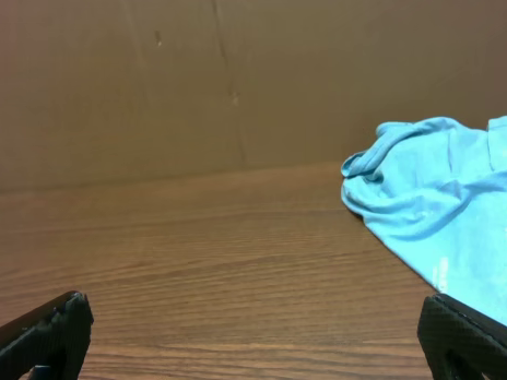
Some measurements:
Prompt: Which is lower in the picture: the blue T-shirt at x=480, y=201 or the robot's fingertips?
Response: The robot's fingertips

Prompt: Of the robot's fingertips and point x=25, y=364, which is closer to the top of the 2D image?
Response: The robot's fingertips

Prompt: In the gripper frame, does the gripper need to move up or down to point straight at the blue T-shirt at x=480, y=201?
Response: Down

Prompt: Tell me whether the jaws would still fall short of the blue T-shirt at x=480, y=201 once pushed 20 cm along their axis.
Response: Yes

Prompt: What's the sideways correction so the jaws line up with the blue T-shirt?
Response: Right: 23.1 cm

